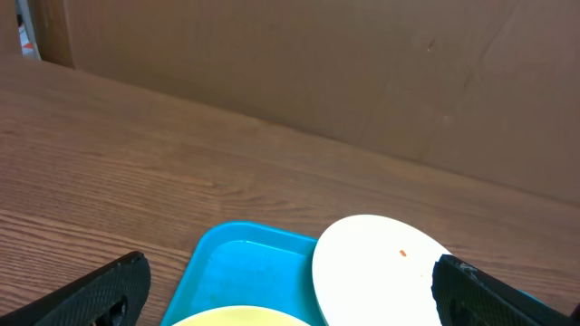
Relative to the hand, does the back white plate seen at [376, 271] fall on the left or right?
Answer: The answer is right.
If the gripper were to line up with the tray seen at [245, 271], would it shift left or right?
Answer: The answer is left.
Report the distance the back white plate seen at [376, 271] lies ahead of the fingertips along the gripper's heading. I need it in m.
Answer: The back white plate seen at [376, 271] is 0.163 metres ahead.
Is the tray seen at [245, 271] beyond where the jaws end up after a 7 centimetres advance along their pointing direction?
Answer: yes
